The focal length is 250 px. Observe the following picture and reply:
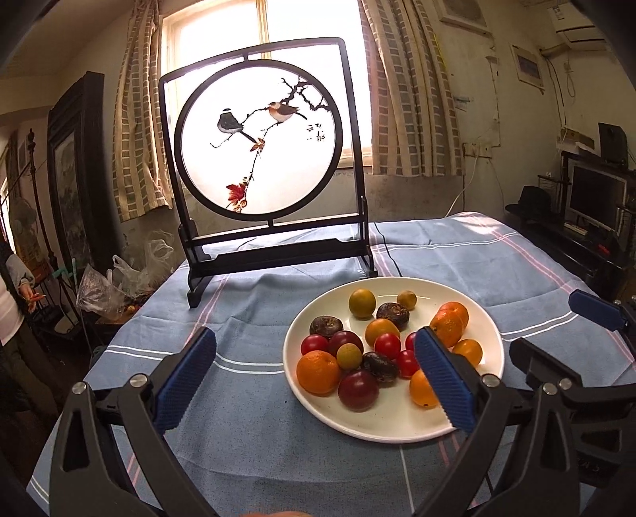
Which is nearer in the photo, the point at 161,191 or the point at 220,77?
the point at 220,77

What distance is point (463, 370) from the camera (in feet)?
0.236

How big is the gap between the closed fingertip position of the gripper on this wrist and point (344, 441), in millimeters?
141

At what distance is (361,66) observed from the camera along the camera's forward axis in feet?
2.803

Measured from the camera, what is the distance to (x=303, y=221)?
43.9 centimetres

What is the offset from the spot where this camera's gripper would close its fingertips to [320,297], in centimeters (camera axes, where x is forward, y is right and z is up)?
(20.9, 0.9, -1.5)

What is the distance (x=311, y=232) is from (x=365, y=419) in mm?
523

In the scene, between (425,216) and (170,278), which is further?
(425,216)

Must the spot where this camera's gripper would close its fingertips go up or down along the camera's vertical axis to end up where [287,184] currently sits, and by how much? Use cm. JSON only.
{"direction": "up", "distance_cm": 17.0}

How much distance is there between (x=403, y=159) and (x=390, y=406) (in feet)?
2.941

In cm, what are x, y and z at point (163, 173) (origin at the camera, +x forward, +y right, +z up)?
(97.5, -74.0, 43.1)

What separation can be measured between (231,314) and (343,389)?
0.768ft

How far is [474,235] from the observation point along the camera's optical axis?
539 mm

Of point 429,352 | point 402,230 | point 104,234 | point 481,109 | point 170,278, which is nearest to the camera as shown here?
point 429,352

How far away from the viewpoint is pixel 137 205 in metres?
0.886

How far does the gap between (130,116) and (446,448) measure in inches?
57.42

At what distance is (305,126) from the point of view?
1.240 ft

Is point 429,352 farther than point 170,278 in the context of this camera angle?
No

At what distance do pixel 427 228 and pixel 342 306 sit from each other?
408mm

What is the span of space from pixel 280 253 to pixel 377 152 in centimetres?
68.7

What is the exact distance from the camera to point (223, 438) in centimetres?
18.3

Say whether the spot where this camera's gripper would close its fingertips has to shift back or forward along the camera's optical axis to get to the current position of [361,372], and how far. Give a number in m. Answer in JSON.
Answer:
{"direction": "forward", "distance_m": 0.075}

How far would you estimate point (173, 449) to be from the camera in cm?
16.0

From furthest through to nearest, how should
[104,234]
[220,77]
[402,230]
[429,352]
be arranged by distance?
[104,234] > [402,230] > [220,77] > [429,352]

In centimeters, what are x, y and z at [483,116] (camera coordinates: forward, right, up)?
(87.6, 88.6, 75.9)

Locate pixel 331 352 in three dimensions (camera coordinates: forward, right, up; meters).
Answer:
(0.248, 0.018, -0.097)

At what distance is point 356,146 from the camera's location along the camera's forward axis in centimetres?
38.4
